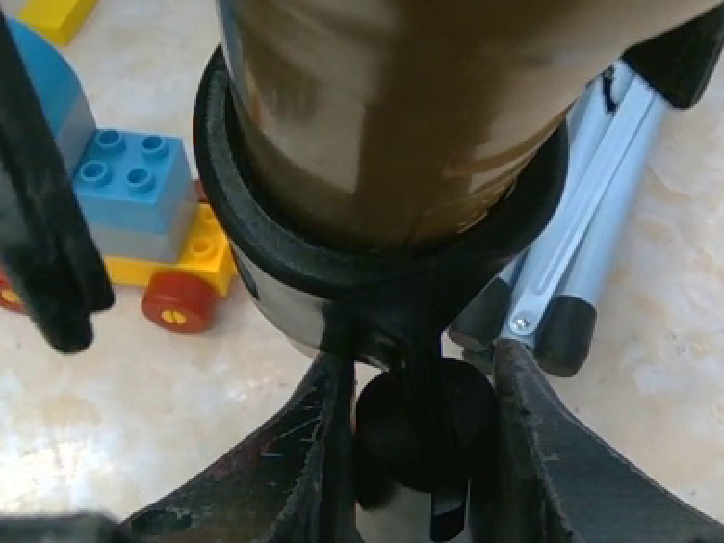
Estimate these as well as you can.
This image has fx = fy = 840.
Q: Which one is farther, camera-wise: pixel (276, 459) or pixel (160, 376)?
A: pixel (160, 376)
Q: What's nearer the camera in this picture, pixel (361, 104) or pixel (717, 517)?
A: pixel (361, 104)
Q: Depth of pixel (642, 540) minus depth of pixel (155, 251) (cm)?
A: around -25.9 cm
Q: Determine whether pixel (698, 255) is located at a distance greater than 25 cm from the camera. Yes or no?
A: yes
